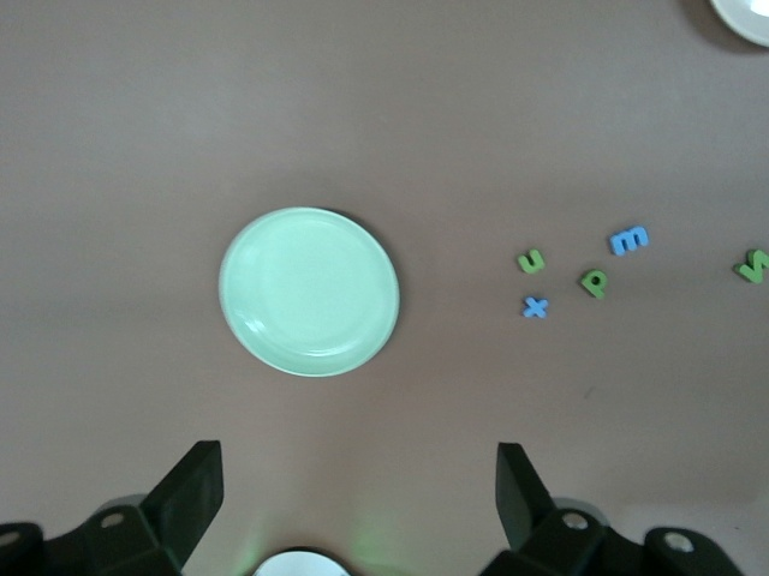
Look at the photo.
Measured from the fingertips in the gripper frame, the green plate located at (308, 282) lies 8.4 cm left, 4.1 cm up and 38.4 cm forward.
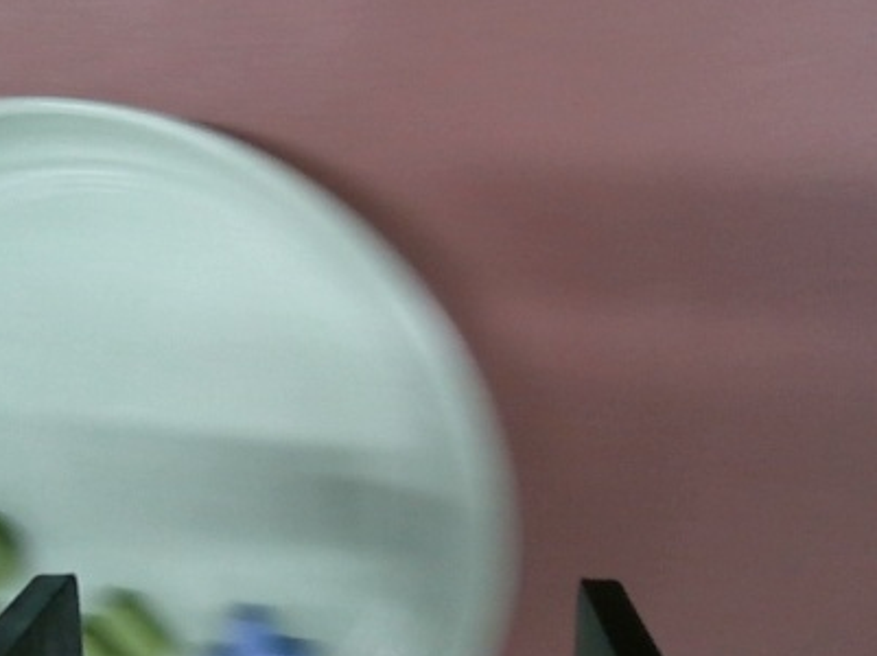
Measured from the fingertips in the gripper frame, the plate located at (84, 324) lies 6.5 cm left, 5.3 cm up and 5.4 cm forward.
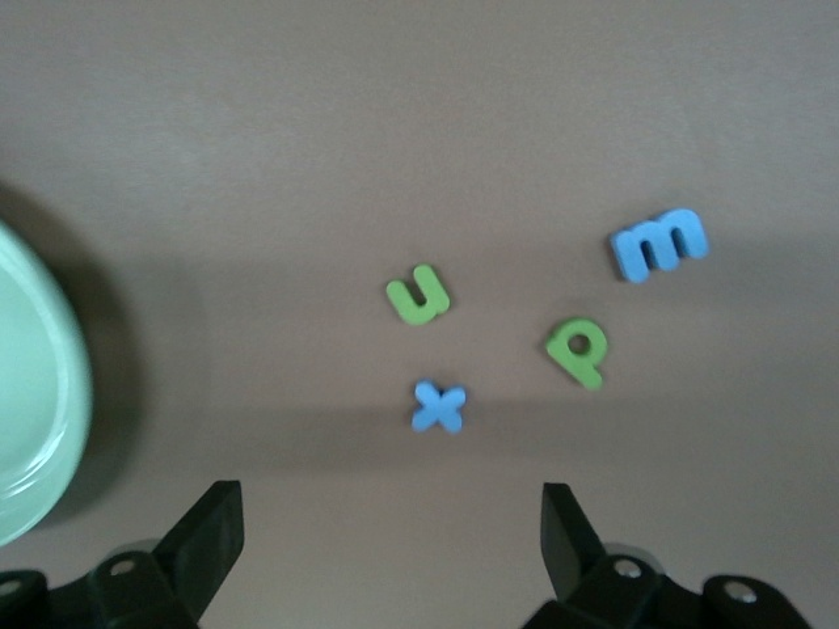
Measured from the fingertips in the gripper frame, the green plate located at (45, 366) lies 17.8 cm left, 3.1 cm up and 8.9 cm forward.
